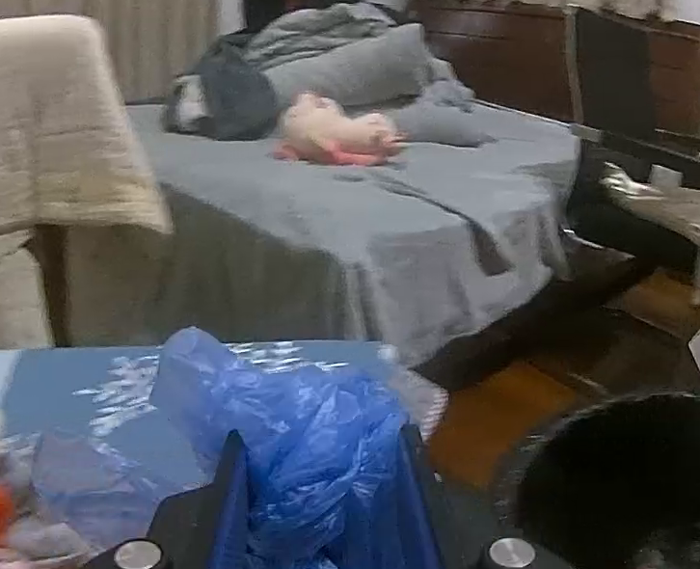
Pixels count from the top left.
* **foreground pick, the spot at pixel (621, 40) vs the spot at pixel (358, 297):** the spot at pixel (358, 297)
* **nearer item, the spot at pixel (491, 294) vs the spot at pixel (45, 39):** the spot at pixel (45, 39)
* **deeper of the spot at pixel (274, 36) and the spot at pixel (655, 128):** the spot at pixel (274, 36)
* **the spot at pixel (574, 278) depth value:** 4.9 ft
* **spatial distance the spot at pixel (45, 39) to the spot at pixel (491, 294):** 3.2 ft
